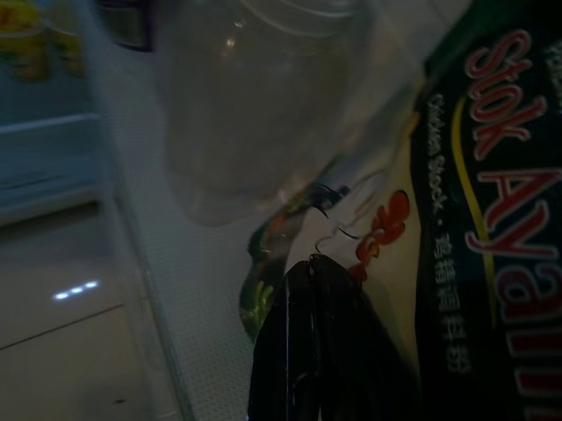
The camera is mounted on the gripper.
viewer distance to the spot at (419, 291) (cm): 8
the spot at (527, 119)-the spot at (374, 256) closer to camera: spot at (527, 119)
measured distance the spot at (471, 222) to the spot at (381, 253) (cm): 3
